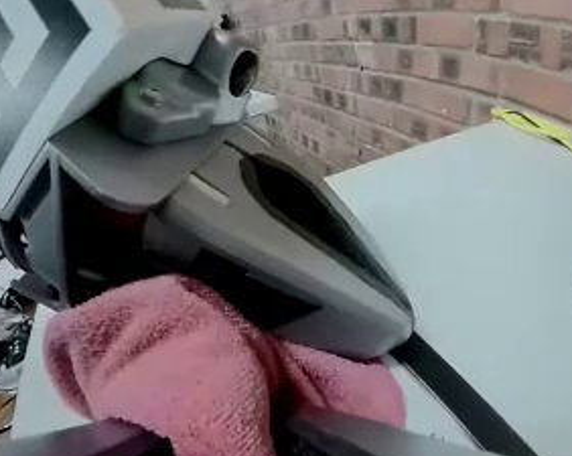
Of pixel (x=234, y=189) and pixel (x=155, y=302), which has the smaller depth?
pixel (x=155, y=302)
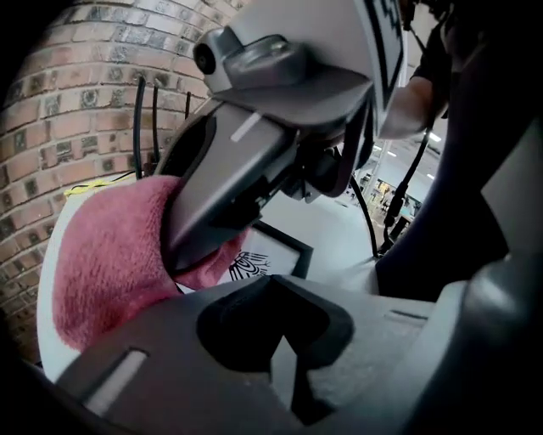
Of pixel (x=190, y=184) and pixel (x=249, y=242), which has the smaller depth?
pixel (x=190, y=184)
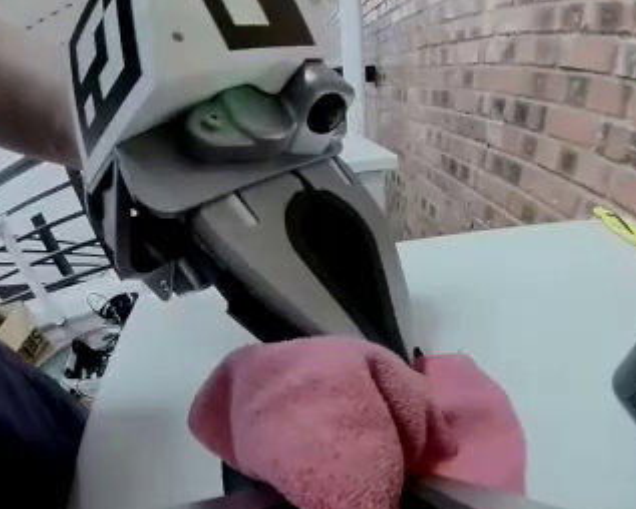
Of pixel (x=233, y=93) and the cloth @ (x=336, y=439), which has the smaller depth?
the cloth @ (x=336, y=439)
